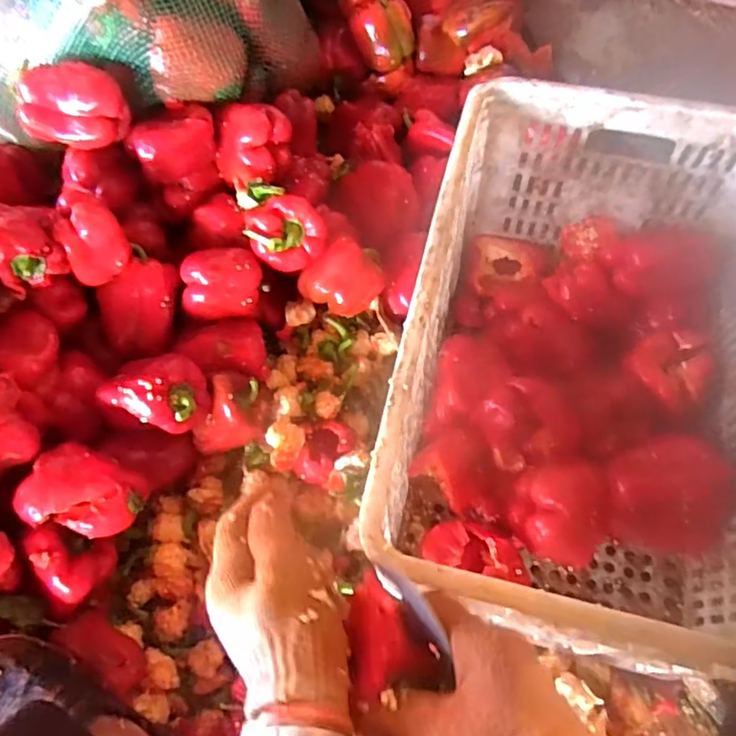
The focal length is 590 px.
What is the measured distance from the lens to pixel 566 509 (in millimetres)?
591

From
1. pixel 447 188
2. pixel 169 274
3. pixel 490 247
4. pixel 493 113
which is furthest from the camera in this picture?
pixel 490 247

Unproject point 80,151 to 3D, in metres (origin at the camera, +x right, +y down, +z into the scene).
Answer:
(-0.327, -0.246, 0.675)

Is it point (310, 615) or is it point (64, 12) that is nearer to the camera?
point (310, 615)

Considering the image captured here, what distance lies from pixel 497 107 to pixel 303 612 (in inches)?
21.97

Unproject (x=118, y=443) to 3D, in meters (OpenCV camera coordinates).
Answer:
(-0.294, 0.089, 0.700)

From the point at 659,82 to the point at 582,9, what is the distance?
0.637ft

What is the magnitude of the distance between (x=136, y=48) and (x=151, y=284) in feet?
0.893

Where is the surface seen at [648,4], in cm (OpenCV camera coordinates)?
(48.4, -62.7, 102.5)

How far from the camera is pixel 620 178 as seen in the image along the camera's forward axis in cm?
69.3

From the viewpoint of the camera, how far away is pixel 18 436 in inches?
23.29

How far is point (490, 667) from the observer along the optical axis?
0.300 m

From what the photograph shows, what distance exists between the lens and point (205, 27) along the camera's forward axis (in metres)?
0.701

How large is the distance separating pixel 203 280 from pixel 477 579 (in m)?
0.460

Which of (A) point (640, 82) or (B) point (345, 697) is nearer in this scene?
(B) point (345, 697)

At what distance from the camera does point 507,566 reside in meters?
0.581

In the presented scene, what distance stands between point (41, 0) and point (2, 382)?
0.432 m

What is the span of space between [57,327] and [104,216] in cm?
14.1

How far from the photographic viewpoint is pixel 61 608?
595 mm

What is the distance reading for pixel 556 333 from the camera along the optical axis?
707 millimetres

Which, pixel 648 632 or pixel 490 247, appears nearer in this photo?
pixel 648 632

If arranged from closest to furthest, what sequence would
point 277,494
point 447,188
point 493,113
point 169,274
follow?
point 277,494, point 447,188, point 493,113, point 169,274

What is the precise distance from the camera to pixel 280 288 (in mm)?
781
